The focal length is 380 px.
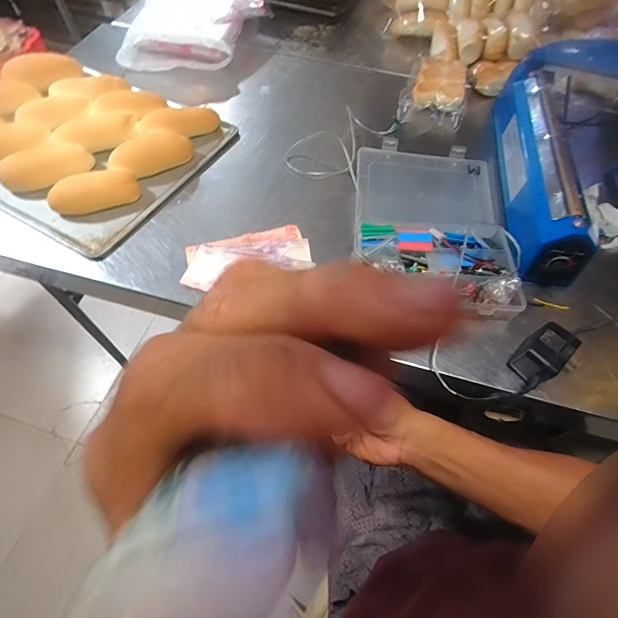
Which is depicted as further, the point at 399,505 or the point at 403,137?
the point at 403,137

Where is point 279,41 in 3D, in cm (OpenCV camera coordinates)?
(-6.2, -57.2, 81.0)

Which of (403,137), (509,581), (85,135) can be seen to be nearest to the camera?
(509,581)

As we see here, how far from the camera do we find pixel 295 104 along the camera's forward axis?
0.689m

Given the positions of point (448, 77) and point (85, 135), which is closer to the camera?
point (85, 135)

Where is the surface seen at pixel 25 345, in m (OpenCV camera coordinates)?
(-0.911, 0.118, 1.215)

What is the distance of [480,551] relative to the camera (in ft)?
1.290

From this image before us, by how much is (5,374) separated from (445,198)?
1.337 metres

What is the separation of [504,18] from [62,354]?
145.7cm

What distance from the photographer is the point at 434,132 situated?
67.1 centimetres

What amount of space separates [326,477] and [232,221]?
0.434m

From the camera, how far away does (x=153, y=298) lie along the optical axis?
48.1 centimetres

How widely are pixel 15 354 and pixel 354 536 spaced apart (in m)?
1.215

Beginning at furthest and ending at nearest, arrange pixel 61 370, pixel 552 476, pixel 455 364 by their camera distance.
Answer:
pixel 61 370 → pixel 455 364 → pixel 552 476

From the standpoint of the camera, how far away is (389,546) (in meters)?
0.508

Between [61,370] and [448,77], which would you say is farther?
[61,370]

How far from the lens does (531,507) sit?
1.140 feet

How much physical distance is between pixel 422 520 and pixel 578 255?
1.325 ft

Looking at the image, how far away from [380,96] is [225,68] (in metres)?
0.317

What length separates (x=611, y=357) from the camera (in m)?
0.450

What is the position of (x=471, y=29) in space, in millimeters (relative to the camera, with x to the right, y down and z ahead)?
(311, -535, 723)

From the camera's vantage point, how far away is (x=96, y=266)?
49.1 centimetres

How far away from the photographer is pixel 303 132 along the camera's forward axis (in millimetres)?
631
